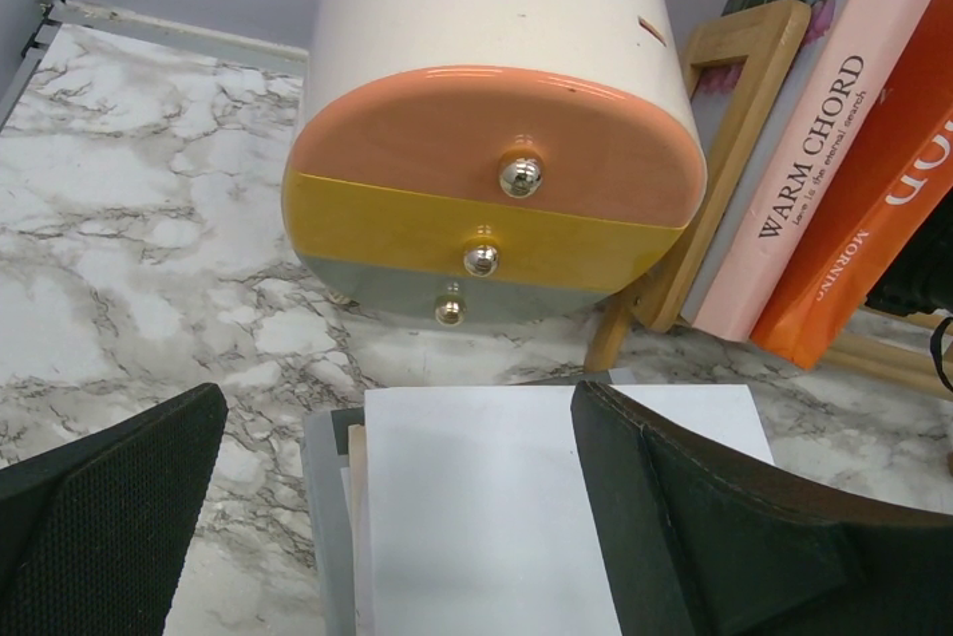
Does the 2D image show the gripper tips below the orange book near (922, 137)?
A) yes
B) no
A
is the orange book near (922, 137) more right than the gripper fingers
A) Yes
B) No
A
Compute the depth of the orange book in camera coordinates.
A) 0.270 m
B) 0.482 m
A
